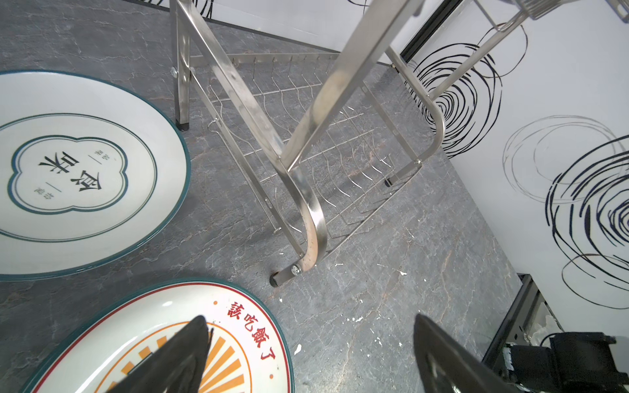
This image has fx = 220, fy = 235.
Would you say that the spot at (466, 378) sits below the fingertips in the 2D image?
Yes.

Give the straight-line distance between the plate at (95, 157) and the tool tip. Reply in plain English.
Measured from the fingertips, the plate at (95, 157) is 10.9 inches away.

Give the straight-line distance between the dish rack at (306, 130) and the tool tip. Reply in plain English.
Measured from the fingertips, the dish rack at (306, 130) is 3.7 inches away.

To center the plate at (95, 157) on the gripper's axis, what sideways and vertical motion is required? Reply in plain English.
The sideways and vertical offset from the gripper's axis to the plate at (95, 157) is 8.8 inches left and 0.9 inches up.

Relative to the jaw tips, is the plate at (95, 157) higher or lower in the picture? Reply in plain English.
The plate at (95, 157) is higher in the picture.

